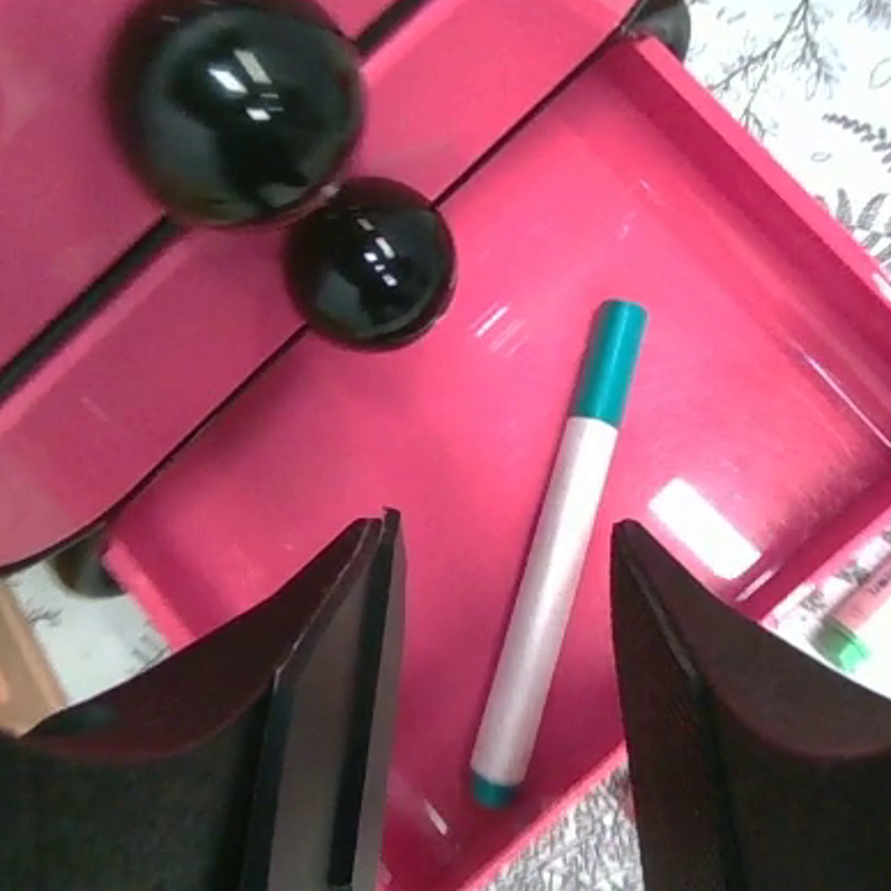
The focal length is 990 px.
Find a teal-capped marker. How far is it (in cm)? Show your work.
Location: (560, 532)
Opposite edges: (487, 807), (626, 303)
Span in the image = √((626 - 487)² + (807 - 303)²) = 523 px
True span ≈ 12.2 cm
Distance = focal length × true span / span in the image = 990 × 12.2 / 523 = 23.1 cm
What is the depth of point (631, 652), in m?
0.122
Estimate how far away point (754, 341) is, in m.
0.245
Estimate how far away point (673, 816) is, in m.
0.090
